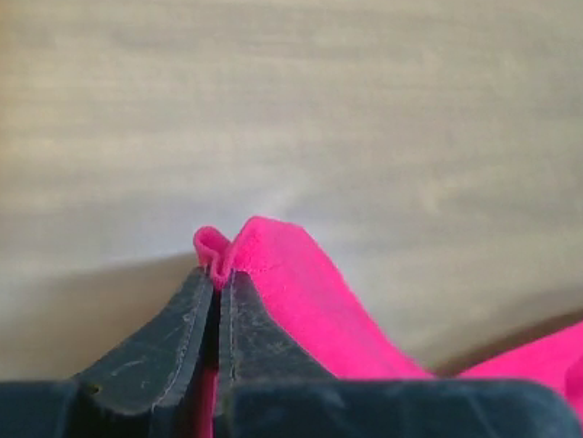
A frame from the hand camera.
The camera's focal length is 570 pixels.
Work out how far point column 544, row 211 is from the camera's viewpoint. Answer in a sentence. Its depth is about 39.9cm.
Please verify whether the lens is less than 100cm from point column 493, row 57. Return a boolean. true
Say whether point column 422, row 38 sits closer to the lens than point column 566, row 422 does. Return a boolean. false
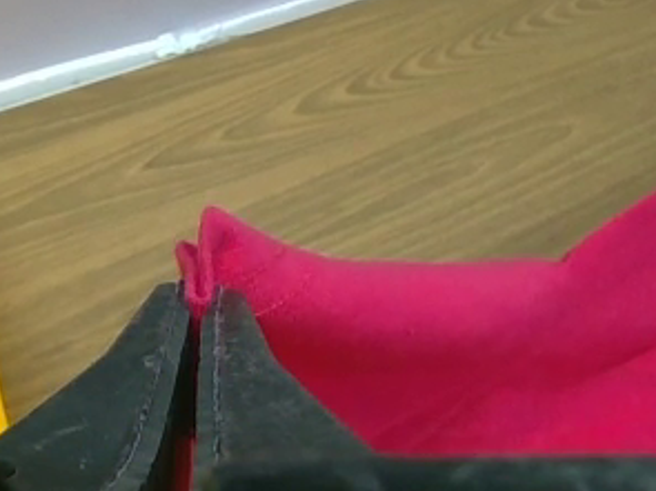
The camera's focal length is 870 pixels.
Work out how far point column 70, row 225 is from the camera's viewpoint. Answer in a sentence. Its depth is about 40.4cm.
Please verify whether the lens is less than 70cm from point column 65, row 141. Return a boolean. true
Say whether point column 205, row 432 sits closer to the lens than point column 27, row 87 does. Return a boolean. true
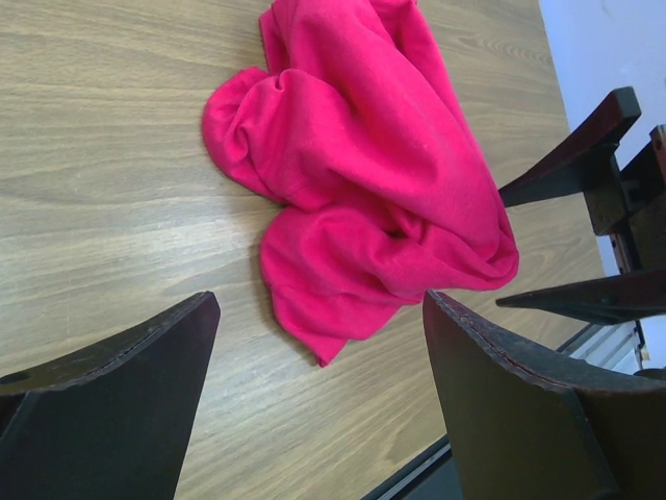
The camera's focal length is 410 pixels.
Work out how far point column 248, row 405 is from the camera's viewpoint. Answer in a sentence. Its depth is about 25.5cm.
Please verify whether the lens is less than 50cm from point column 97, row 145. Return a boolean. true
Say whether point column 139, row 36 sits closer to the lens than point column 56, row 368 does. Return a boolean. false
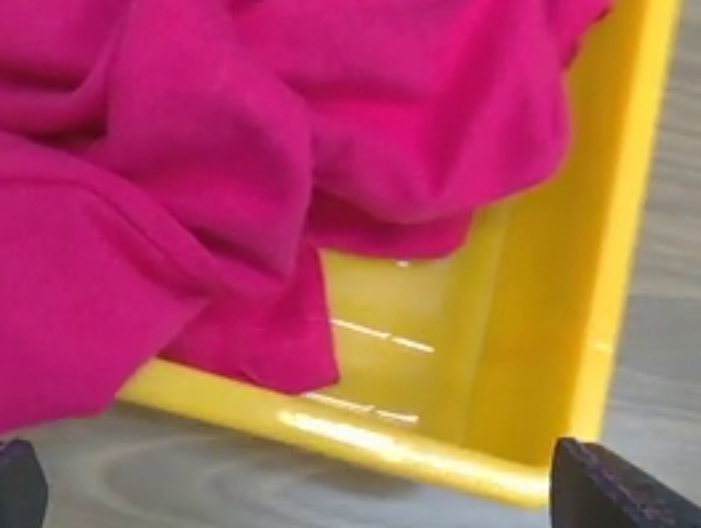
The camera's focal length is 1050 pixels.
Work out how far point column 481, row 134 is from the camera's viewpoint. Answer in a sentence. Its depth is about 30.1cm.
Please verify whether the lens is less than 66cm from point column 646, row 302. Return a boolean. true
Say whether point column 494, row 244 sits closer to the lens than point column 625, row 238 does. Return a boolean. false
